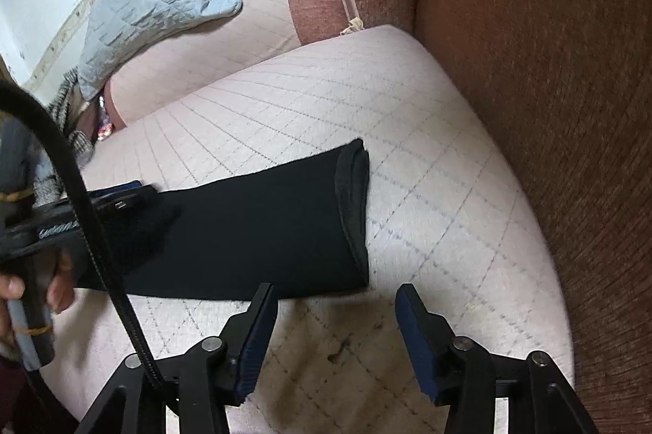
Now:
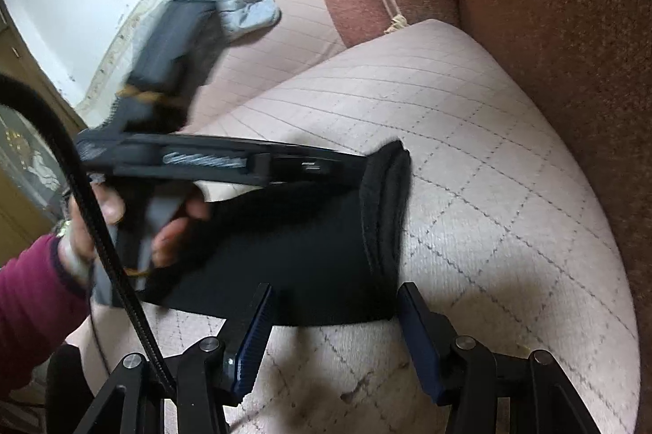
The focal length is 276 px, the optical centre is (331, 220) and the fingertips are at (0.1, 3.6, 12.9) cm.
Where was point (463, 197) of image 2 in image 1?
[415, 193]
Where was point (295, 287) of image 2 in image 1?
[278, 270]
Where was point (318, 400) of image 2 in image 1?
[307, 364]
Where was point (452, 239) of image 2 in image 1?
[408, 226]
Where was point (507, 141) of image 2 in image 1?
[452, 149]
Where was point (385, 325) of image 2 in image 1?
[360, 294]
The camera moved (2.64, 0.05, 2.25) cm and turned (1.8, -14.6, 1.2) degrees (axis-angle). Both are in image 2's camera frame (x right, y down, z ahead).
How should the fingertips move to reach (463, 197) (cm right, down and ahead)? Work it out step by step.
Match in image 1: (415, 193)
Lens distortion: too large to triangulate
Depth by eye ≈ 14.5 cm
Right of the camera ≈ 7.6 cm
Down from the camera ≈ -1.3 cm
From the fingertips = (right, down, depth) - fingertips = (7.6, -1.3, 14.5) - (0.1, 3.6, 12.9) = (7.5, -4.9, 1.6) cm
Is that point where the fingertips would close? no
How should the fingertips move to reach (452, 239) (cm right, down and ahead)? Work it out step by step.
Match in image 1: (408, 226)
Lens distortion: too large to triangulate
Depth by eye ≈ 13.2 cm
Right of the camera ≈ 6.2 cm
Down from the camera ≈ 1.0 cm
From the fingertips = (right, down, depth) - fingertips = (6.2, 1.0, 13.2) - (0.1, 3.6, 12.9) = (6.1, -2.6, 0.3) cm
Is that point where the fingertips would close? no
